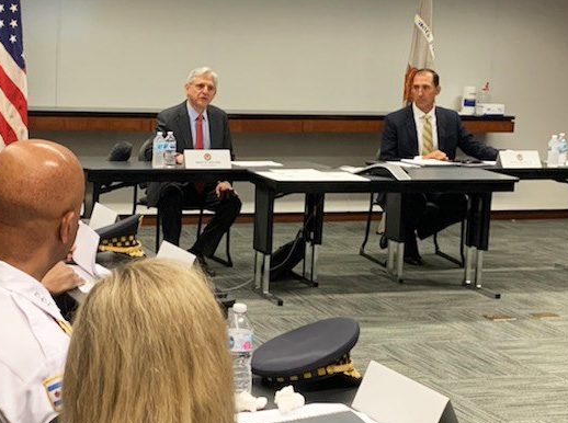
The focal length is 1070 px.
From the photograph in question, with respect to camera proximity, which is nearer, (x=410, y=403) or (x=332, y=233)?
(x=410, y=403)

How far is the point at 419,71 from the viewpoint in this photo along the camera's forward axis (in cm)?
768

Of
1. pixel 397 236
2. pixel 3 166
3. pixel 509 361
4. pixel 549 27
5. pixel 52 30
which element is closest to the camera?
pixel 3 166

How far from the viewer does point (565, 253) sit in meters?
8.41

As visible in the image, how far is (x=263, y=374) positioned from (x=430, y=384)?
7.87ft

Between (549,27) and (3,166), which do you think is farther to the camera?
(549,27)

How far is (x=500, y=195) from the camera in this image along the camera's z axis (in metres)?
10.2

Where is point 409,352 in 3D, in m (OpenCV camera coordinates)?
(0.62, 0.70, 5.30)

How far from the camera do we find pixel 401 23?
978 cm

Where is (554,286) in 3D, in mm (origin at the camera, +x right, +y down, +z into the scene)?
(1771, 493, 7052)

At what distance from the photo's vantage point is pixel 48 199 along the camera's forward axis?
2005mm

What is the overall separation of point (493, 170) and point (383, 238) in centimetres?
99

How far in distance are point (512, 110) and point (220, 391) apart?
9.29 metres

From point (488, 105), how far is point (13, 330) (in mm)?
8401

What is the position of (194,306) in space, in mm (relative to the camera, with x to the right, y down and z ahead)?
(-118, 125, 1405)

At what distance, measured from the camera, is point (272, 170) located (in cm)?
665

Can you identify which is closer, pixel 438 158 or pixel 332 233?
pixel 438 158

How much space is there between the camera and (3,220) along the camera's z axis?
2.00 meters

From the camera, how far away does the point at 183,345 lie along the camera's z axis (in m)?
1.37

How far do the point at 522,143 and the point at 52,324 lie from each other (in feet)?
29.4

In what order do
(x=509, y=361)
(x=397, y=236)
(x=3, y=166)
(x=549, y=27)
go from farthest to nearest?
(x=549, y=27), (x=397, y=236), (x=509, y=361), (x=3, y=166)

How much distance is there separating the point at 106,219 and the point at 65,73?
4899mm

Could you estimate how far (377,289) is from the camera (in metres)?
6.71
